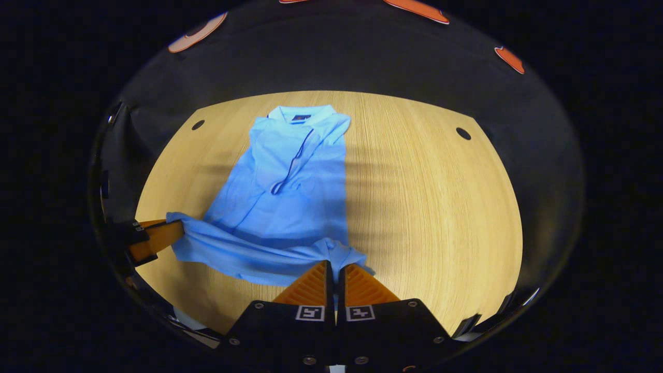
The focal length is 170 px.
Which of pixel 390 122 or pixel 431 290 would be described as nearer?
pixel 431 290

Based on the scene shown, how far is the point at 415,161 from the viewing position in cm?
28.1

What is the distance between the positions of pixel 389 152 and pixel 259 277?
0.313 m

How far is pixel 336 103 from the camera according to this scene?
0.386 meters

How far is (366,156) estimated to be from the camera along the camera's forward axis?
28.6 cm

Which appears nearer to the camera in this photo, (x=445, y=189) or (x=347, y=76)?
(x=445, y=189)

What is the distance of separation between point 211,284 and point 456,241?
39.9 centimetres

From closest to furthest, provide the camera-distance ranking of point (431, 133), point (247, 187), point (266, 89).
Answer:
point (247, 187) → point (431, 133) → point (266, 89)

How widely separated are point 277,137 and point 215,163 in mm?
154

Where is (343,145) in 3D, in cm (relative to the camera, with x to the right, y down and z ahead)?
(2.1, -9.5, 29.8)

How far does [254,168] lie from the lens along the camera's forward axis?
0.264m

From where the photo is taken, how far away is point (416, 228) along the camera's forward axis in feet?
0.710

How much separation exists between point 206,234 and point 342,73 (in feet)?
1.728

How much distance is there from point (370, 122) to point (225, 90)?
0.520 m

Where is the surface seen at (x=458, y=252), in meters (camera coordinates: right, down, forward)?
(0.203, 0.112, 0.191)

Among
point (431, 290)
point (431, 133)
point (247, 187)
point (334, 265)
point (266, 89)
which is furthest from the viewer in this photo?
point (266, 89)

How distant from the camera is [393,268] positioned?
189mm

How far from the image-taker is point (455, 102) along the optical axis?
1.194 ft

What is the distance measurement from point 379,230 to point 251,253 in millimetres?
172

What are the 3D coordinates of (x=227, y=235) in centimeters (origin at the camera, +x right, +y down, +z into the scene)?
(-14.2, 6.9, 18.4)

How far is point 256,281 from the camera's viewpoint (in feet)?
0.537

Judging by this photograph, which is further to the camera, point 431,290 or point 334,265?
point 431,290

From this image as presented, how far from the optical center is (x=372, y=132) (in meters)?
0.321
